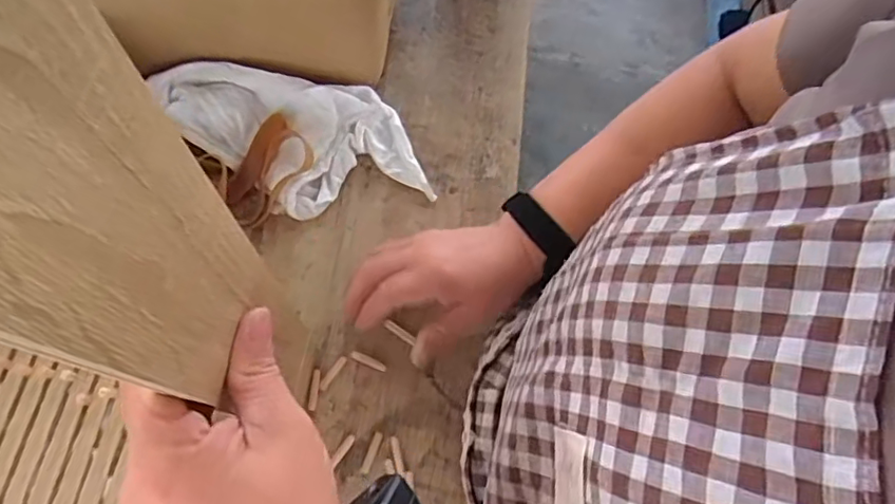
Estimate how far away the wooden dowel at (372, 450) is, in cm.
44.7
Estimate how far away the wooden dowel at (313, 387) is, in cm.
46.4
